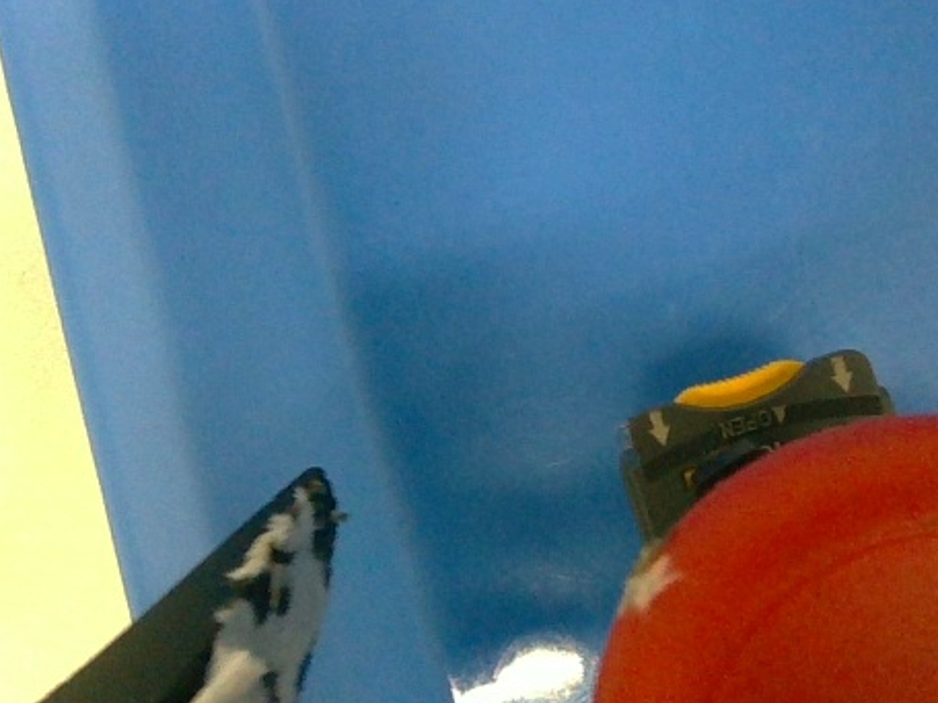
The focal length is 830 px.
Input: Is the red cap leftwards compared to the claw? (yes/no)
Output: no
